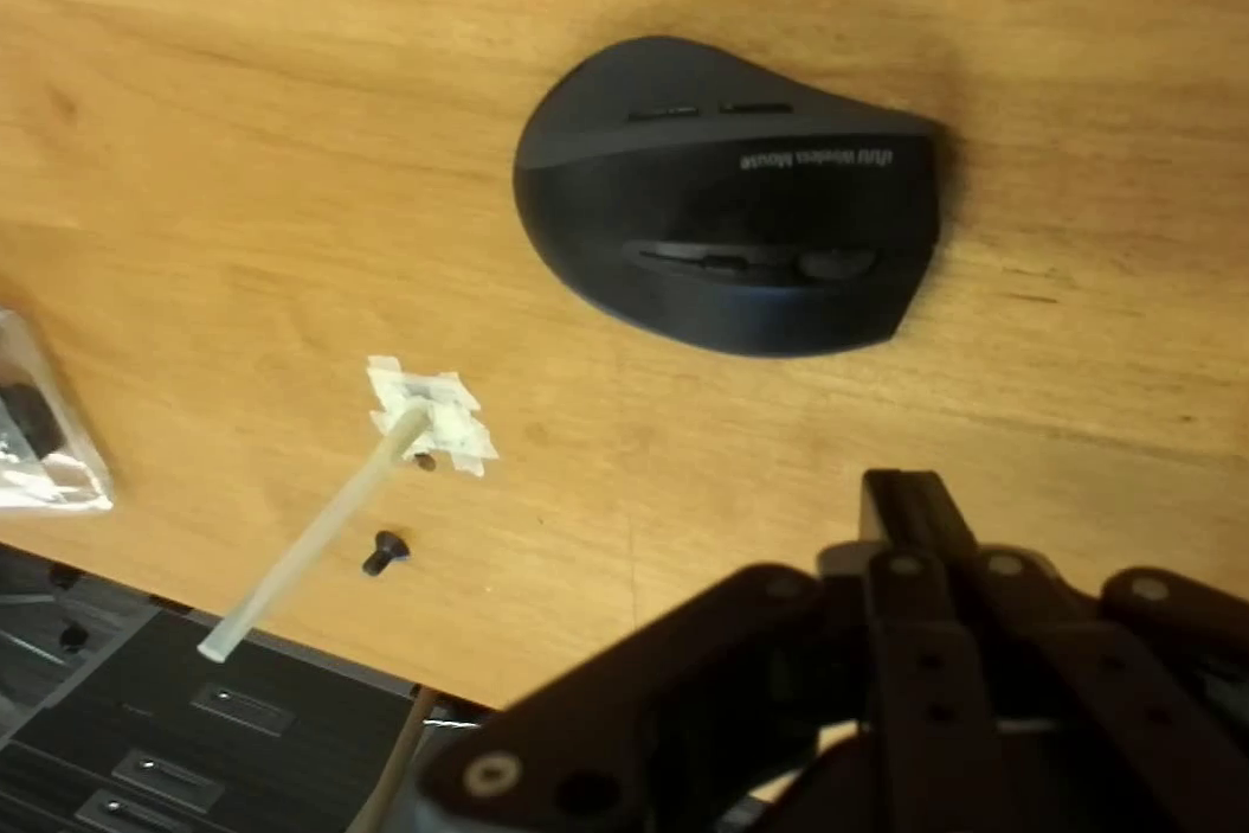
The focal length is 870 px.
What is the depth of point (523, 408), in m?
0.29
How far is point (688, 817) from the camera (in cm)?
10.2
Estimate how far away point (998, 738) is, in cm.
8.5
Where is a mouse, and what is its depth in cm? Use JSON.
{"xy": [738, 203], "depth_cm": 17.4}
